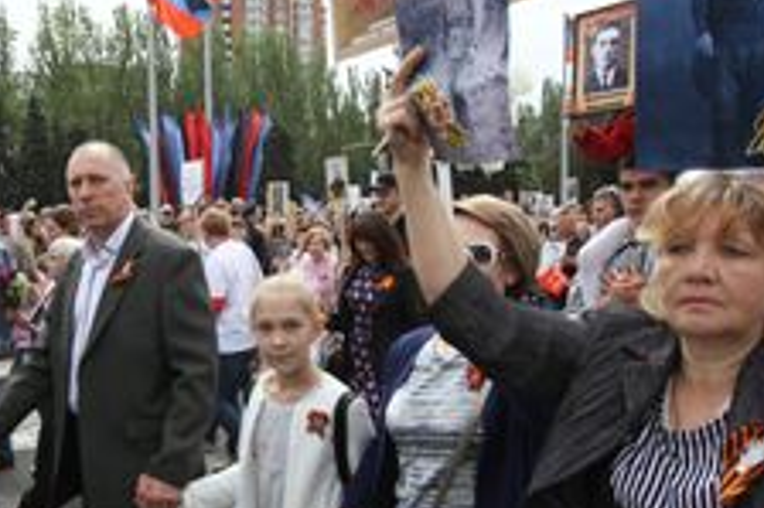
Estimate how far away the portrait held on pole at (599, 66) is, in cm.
378.5
